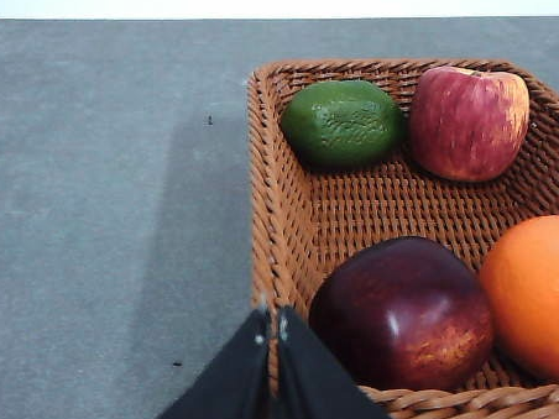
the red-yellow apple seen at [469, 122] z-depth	329 mm
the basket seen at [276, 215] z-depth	245 mm
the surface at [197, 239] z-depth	338 mm
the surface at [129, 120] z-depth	468 mm
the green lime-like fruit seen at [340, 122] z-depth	348 mm
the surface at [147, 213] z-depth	359 mm
